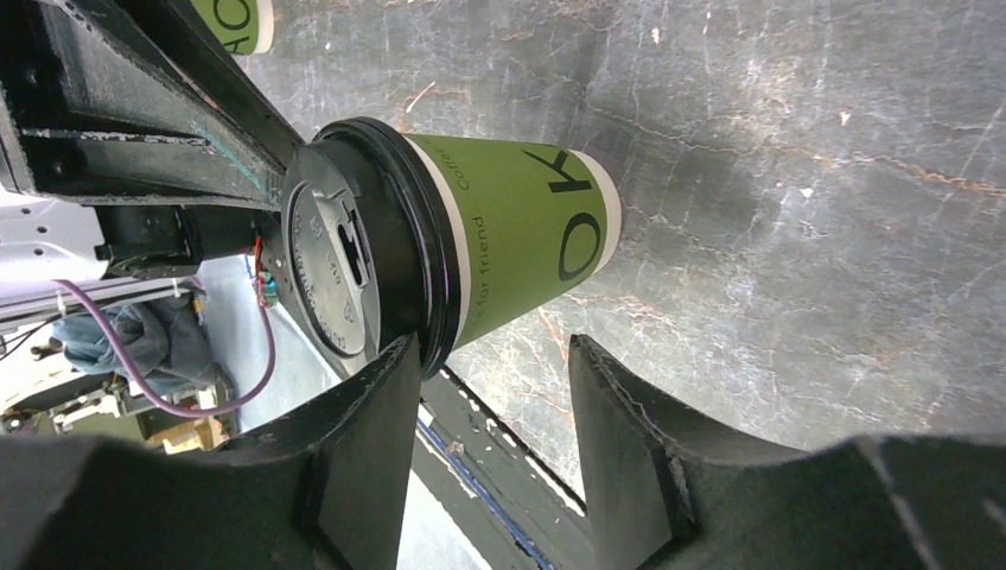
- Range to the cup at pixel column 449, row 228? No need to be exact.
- I'd estimate 15 cm.
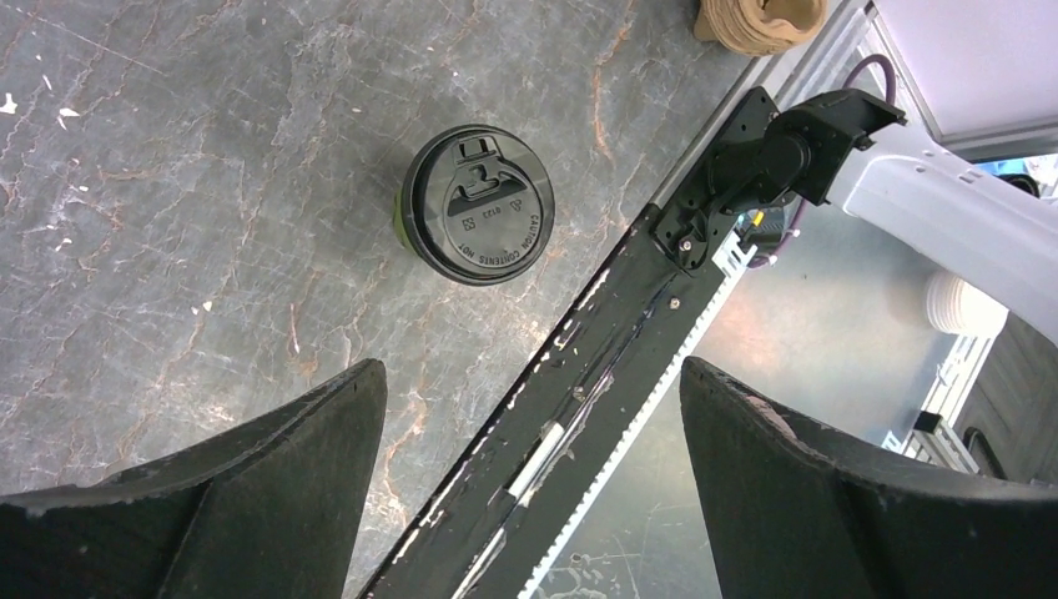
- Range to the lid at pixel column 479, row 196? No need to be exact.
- I'd estimate 30 cm.
